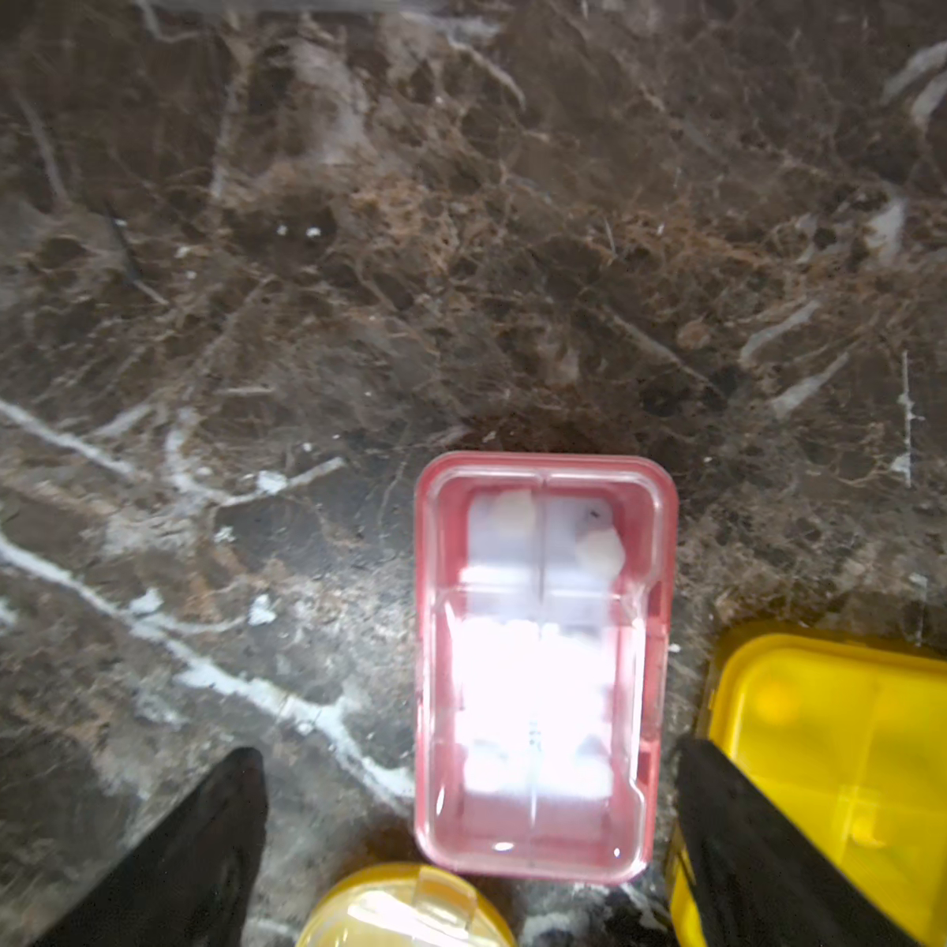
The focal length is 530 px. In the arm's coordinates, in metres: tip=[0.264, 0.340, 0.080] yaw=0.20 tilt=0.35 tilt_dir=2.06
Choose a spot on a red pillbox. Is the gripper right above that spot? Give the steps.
Red pillbox: pixel (544, 657)
Going straight down, the gripper lands at: (496, 636)
Offset right in the picture ≈ 0.013 m
Offset up in the picture ≈ -0.005 m
Picture right, in the arm's axes = (cos(yaw), sin(yaw)) = (cos(0.20), sin(0.20)) = (0.980, 0.199)
Picture up, in the arm's axes = (-sin(yaw), cos(yaw)) = (-0.199, 0.980)
Move = offset right × picture right + offset up × picture up = 0.013 × (0.980, 0.199) + (-0.005) × (-0.199, 0.980) = (0.014, -0.002) m
Goal = tip + move = (0.264, 0.340) + (0.014, -0.002) = (0.278, 0.338) m
Distance to move = √(0.014² + (-0.002)²) = 0.014 m
Lined up (within 0.02 m)? 0.014 < 0.02, so yes
